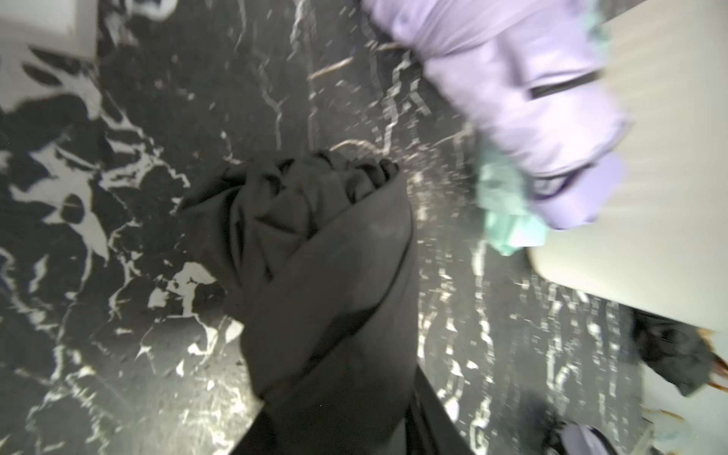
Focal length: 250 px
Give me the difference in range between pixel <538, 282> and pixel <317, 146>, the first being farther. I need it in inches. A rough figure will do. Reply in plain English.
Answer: From the camera, pixel <538, 282> is more distant than pixel <317, 146> by 4 in.
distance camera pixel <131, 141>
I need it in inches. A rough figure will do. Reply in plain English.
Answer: Looking through the camera, pixel <131, 141> is about 4 in away.
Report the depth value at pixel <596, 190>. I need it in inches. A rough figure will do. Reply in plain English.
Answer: Judging by eye, pixel <596, 190> is 6 in from the camera.
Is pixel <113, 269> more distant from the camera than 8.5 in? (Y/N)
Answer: N
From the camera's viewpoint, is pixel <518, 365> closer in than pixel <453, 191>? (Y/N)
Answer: N
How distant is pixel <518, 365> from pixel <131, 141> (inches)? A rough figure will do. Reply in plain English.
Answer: The vector from pixel <131, 141> to pixel <518, 365> has a length of 12 in.
